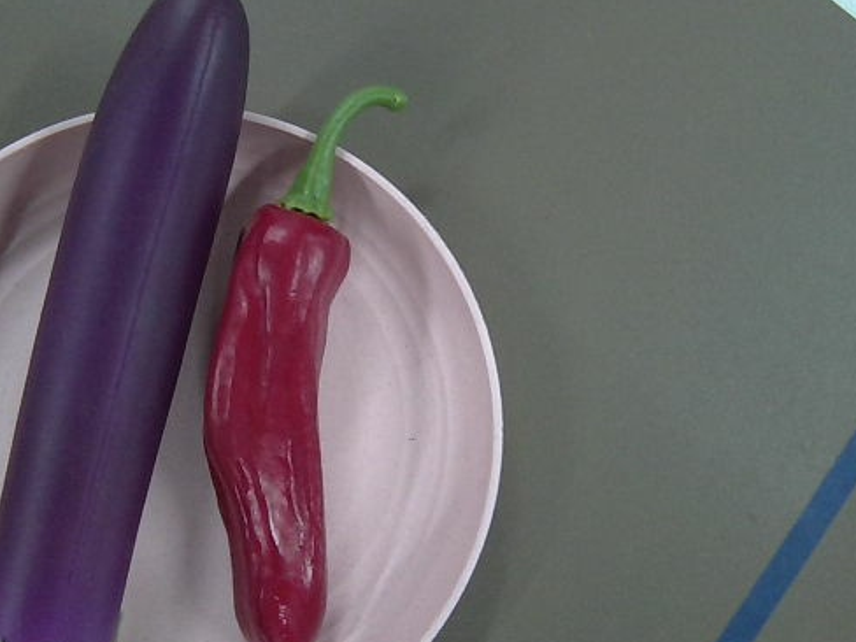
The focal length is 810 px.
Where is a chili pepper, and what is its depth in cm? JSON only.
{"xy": [290, 260], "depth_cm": 23.5}
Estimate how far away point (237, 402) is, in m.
0.231
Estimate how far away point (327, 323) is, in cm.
25.6
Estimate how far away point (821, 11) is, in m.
0.300
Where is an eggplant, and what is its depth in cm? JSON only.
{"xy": [158, 155], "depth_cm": 21.4}
